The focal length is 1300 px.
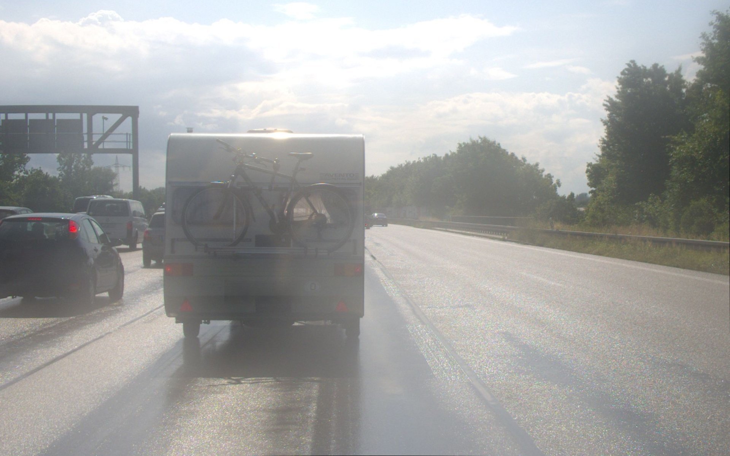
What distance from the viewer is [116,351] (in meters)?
14.1

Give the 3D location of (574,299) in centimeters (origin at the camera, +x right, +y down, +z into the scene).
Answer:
(373, 133, 2292)

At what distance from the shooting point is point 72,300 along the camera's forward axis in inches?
759

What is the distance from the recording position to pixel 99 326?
16.8m

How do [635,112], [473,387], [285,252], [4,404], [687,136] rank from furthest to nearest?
[635,112] → [687,136] → [285,252] → [473,387] → [4,404]

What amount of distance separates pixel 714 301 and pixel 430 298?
4906 millimetres

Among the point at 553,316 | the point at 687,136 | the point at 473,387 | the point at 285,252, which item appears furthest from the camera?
the point at 687,136

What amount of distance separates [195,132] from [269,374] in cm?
411

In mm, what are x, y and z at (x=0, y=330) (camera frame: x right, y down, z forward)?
(-4602, 1345, 16535)

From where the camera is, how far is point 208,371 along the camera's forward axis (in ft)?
45.2

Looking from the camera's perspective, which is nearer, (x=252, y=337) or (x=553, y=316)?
(x=252, y=337)

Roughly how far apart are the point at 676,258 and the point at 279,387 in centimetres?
3046

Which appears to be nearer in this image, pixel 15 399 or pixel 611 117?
pixel 15 399

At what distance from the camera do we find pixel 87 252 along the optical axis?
19.1 metres

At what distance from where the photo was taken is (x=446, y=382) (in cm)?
1182

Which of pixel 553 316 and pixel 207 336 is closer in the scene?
pixel 207 336

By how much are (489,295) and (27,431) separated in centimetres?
1567

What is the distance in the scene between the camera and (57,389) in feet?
36.1

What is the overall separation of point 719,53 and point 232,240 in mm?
30931

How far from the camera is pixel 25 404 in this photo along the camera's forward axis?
10.3 meters

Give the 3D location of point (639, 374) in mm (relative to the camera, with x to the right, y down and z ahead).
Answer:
(2643, 1434, 12438)

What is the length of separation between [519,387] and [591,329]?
20.2 ft

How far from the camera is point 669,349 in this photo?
1458 cm
